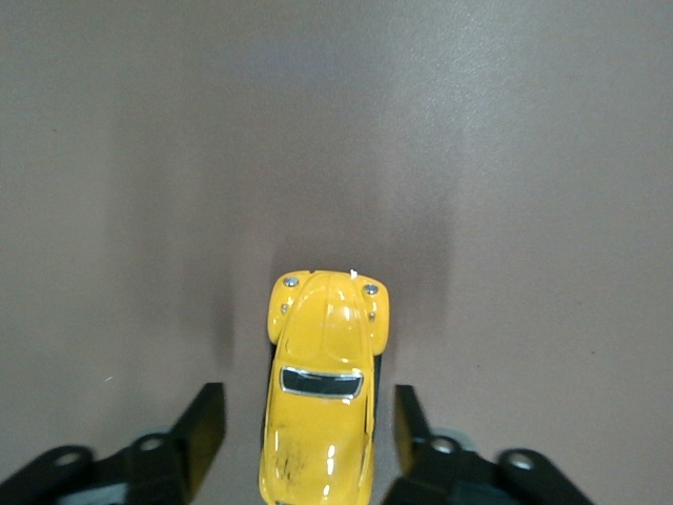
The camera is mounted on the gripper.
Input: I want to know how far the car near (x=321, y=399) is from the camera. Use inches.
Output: 5.7 in
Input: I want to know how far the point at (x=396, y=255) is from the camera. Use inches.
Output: 6.9 in
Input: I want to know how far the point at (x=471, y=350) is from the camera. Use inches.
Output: 6.9 in
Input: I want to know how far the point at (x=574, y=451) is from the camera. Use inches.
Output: 7.0 in
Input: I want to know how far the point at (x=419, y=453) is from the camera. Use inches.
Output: 4.3 in
